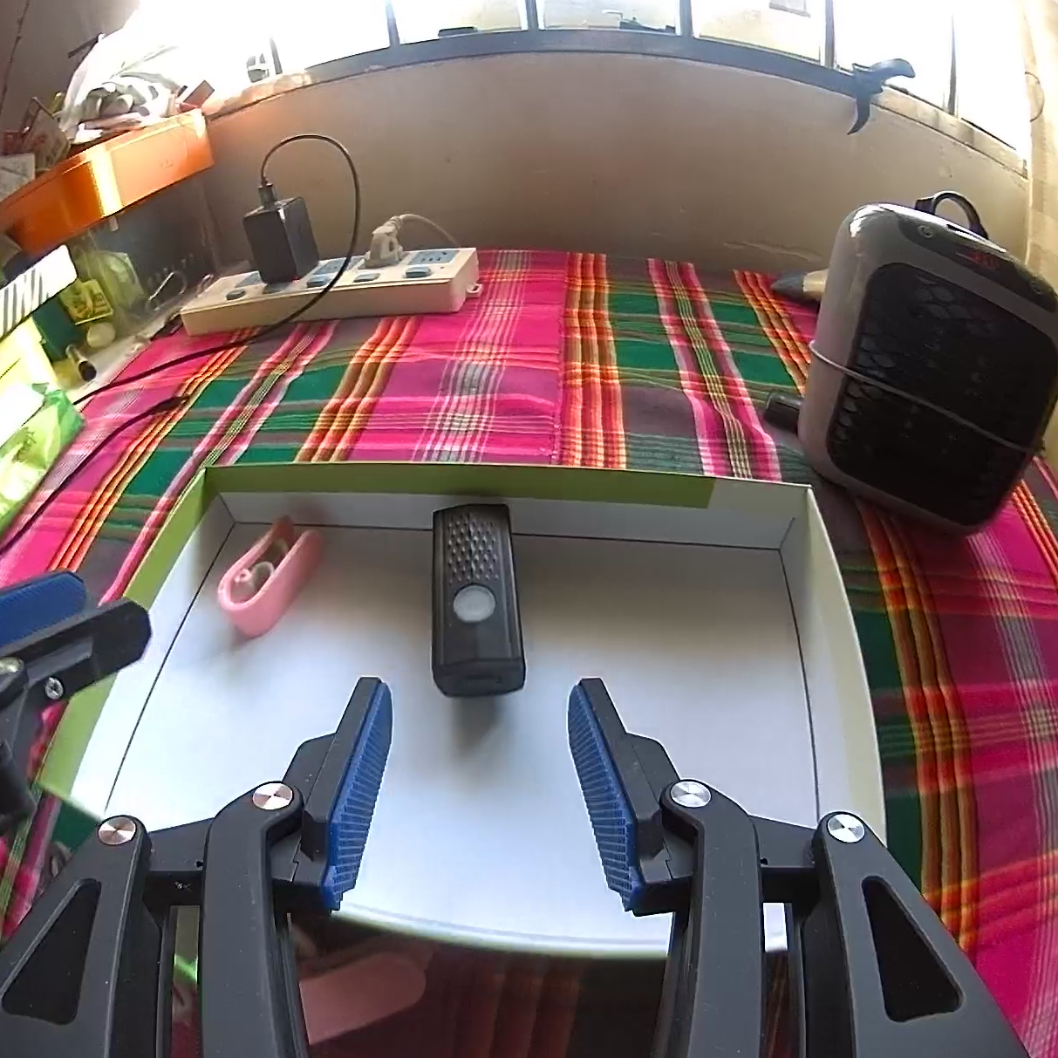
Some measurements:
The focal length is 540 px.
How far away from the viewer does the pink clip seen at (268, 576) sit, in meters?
0.194 meters

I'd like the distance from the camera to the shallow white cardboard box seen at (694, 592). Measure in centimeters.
17.9 centimeters

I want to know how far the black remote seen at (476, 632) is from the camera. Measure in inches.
6.1 inches

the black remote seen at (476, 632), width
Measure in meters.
0.026 meters

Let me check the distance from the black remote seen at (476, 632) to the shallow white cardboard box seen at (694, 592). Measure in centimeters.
8.1 centimeters

